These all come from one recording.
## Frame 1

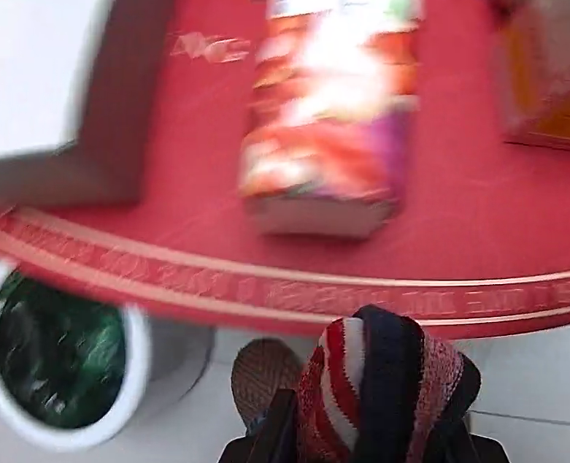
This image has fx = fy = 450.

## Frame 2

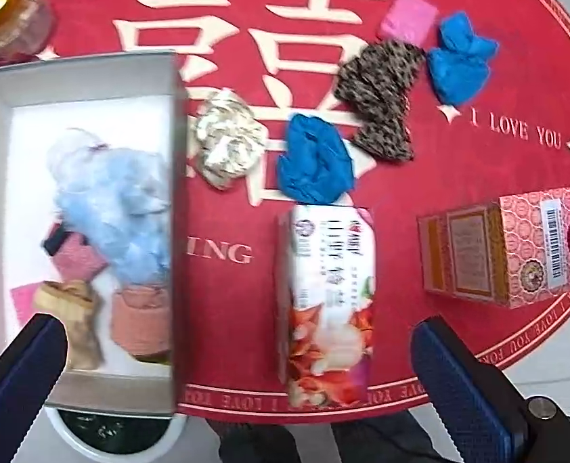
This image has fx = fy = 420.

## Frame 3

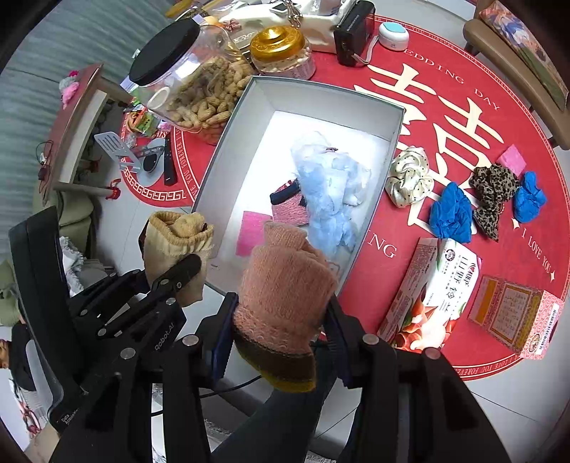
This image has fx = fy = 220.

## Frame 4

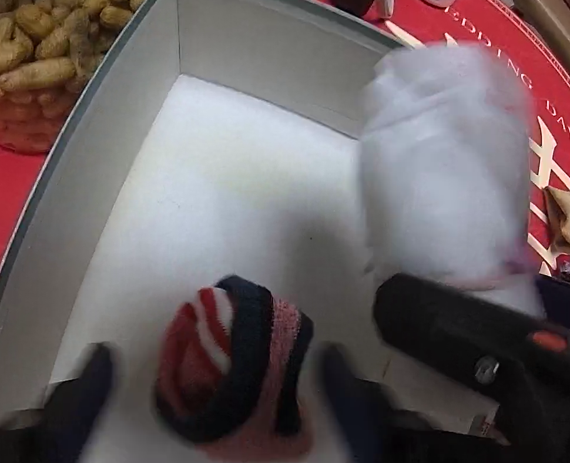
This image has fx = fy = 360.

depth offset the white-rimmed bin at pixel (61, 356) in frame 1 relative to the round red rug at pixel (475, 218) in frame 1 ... 25cm
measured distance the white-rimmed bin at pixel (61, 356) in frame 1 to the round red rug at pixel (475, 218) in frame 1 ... 49cm
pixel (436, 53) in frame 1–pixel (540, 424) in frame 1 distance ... 65cm
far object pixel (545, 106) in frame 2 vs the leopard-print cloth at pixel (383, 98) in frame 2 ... pixel (545, 106) in frame 2
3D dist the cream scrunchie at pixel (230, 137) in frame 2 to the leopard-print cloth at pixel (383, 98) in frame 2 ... 15cm
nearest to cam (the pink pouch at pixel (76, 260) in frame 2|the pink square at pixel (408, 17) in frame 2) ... the pink pouch
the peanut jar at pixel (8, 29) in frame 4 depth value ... 11cm
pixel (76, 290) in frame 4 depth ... 18cm
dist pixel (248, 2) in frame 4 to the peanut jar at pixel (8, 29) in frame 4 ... 12cm
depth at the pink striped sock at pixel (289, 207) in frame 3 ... 28cm
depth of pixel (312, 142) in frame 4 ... 23cm
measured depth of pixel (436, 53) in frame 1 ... 27cm
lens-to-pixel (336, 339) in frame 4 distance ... 21cm
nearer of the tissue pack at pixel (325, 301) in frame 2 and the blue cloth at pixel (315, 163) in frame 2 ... the tissue pack
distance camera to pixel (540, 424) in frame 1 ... 61cm
